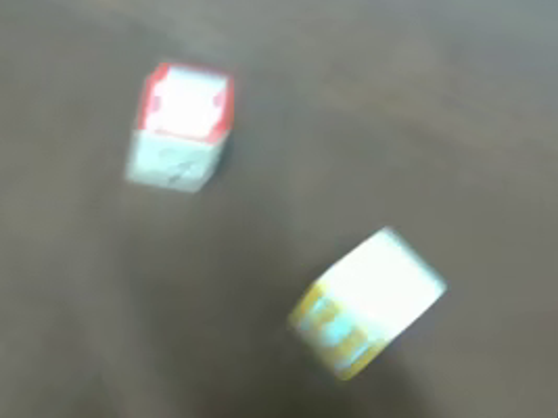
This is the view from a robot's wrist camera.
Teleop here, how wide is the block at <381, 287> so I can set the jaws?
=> 0.029 m
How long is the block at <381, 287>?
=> 0.048 m
